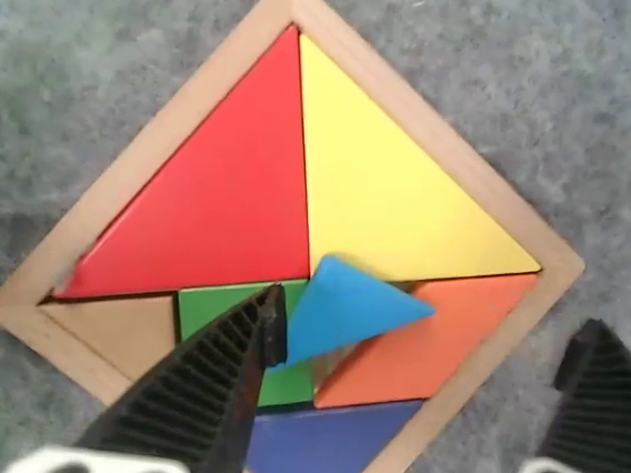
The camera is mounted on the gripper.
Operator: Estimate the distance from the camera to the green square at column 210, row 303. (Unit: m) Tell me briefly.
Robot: Maybe 0.137 m.
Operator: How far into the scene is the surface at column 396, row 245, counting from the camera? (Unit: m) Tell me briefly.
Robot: 0.141 m.
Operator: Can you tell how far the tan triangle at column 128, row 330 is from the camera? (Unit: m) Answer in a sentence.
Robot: The depth is 0.137 m.
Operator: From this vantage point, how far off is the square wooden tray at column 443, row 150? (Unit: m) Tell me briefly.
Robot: Close to 0.140 m.
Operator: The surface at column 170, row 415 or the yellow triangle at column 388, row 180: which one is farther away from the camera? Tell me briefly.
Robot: The yellow triangle at column 388, row 180, I'd say.
